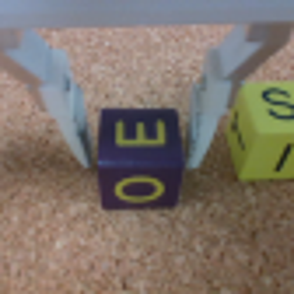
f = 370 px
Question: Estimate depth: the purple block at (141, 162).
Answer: 15 centimeters

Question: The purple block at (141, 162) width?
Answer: 3 centimeters

